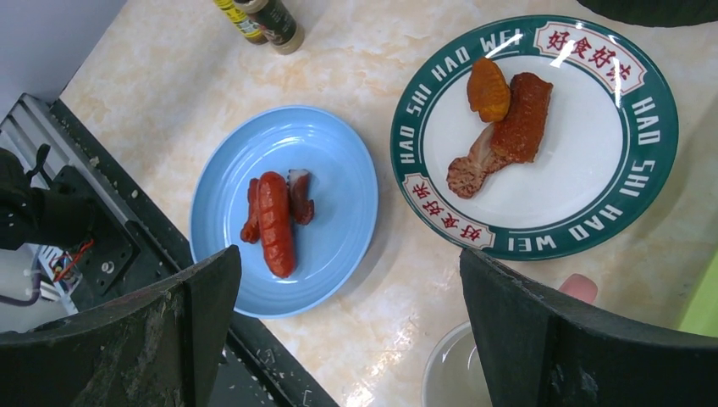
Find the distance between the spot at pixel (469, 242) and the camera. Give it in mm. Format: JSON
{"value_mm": 273}
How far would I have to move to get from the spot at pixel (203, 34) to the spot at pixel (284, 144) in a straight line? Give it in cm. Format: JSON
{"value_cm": 22.6}
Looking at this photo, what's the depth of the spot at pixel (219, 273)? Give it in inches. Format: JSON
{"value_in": 4.9}
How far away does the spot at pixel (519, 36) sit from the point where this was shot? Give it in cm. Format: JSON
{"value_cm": 30.2}
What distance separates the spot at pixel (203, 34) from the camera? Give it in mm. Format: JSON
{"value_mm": 470}
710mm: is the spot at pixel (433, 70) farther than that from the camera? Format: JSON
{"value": false}
